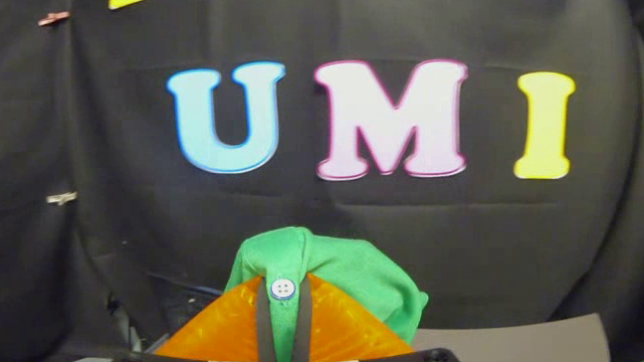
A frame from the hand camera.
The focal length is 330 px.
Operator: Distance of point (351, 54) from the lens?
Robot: 27 in.
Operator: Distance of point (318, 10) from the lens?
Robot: 26 in.
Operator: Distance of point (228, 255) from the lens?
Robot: 36 in.
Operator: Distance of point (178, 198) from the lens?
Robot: 35 in.
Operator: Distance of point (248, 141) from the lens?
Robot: 31 in.
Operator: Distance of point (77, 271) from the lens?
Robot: 37 in.
